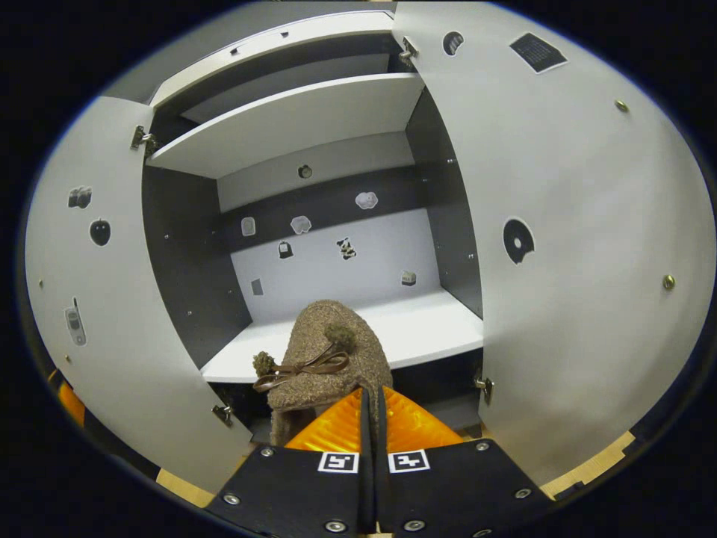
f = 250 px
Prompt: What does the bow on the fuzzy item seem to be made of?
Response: Brown leather or something like it

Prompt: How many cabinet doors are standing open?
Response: There are two open cabinet doors.

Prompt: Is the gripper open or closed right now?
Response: Closed, or nearly so

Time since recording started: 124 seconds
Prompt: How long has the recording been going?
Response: 124 seconds

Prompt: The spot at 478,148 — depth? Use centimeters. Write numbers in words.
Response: nineteen centimetres

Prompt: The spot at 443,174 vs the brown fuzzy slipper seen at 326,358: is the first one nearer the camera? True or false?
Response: false

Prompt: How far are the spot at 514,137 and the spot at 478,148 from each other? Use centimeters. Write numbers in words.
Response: seven centimetres

